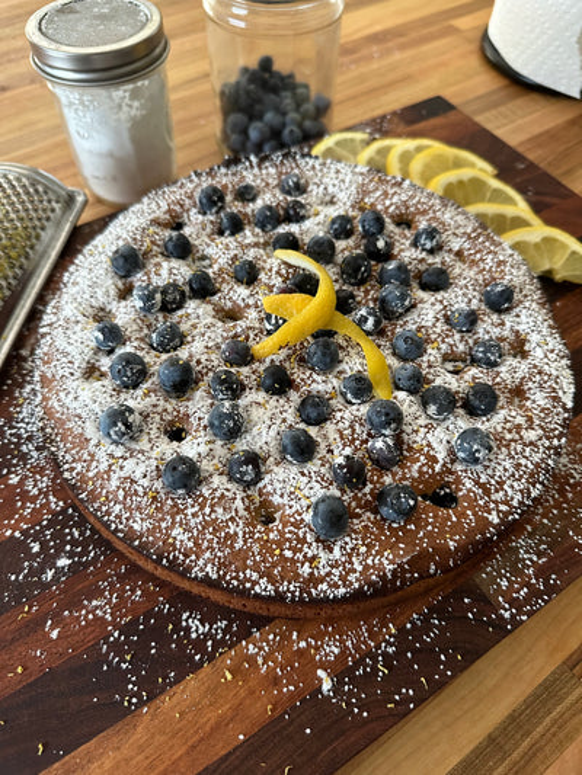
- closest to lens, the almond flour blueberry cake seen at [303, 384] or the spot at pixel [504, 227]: almond flour blueberry cake seen at [303, 384]
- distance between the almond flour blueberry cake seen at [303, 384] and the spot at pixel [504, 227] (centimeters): 16.6
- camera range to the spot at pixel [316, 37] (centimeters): 52.2
